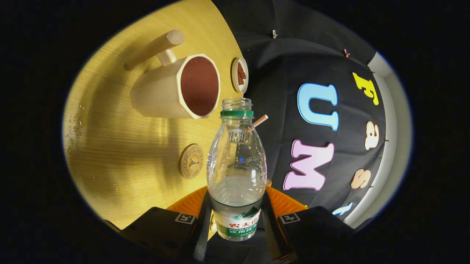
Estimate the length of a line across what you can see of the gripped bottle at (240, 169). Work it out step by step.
Physical span ≈ 5.4 cm
Edges: (207, 169), (266, 169)
Span in pixels = 266 - 207 = 59 px
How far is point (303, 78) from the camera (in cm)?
62.4
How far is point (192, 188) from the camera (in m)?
0.25
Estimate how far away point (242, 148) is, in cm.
9.7
